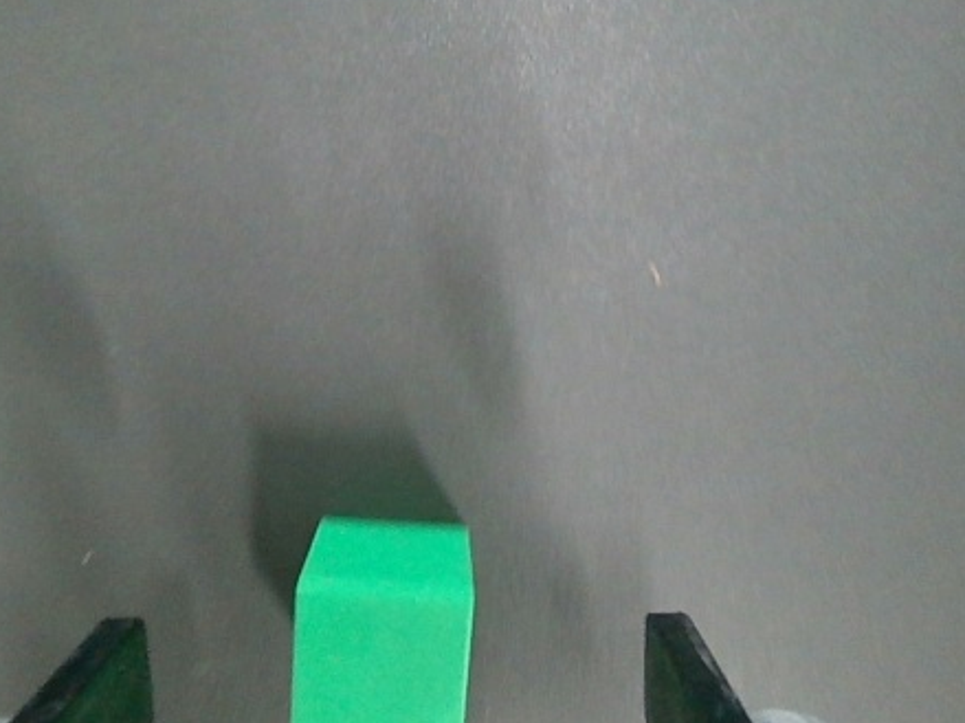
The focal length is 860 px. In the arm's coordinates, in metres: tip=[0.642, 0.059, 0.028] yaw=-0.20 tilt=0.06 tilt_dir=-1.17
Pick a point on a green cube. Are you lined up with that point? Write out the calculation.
Green cube: at (385, 594)
Going straight down, the gripper lands at: (400, 664)
Error right in the image ≈ -0.002 m
Error up in the image ≈ 0.014 m
Image right, in the arm's axes = (cos(yaw), sin(yaw)) = (cos(-0.20), sin(-0.20)) = (0.980, -0.199)
Image up, in the arm's axes = (-sin(yaw), cos(yaw)) = (0.199, 0.980)
Move = error right * image right + error up * image up = -0.002 * (0.980, -0.199) + 0.014 * (0.199, 0.980) = (0.001, 0.014) m
Target = tip + move = (0.642, 0.059) + (0.001, 0.014) = (0.643, 0.073) m
Length of the move = sqrt(0.001^2 + 0.014^2) = 0.014 m
Lined up (within 0.02 m)? 0.014 < 0.02, so yes
